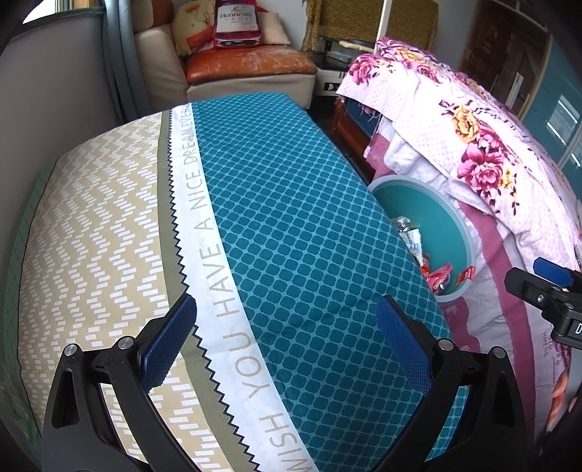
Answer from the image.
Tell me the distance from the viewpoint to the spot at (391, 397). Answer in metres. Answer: 0.135 m.
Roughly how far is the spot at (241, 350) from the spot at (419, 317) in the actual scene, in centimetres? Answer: 16.0 cm.
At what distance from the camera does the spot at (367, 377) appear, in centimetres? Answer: 14.6 cm.
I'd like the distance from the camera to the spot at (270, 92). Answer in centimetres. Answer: 38.9 cm.
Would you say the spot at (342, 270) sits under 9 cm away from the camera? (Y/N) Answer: N.
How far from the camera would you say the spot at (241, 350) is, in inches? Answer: 6.0 in.
